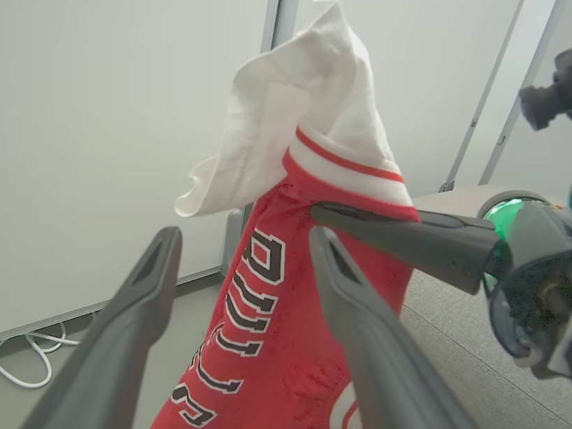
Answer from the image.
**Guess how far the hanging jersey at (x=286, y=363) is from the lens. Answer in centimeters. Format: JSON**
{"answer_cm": 21.1}

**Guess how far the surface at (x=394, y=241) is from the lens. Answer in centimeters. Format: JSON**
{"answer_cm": 15.5}

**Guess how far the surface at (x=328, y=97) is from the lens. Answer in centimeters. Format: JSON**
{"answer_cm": 12.8}

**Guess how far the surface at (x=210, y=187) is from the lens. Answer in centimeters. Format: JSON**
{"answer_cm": 14.2}

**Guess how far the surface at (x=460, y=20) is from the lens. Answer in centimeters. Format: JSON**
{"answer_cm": 106.2}

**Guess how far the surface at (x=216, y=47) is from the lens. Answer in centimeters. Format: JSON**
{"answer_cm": 63.1}

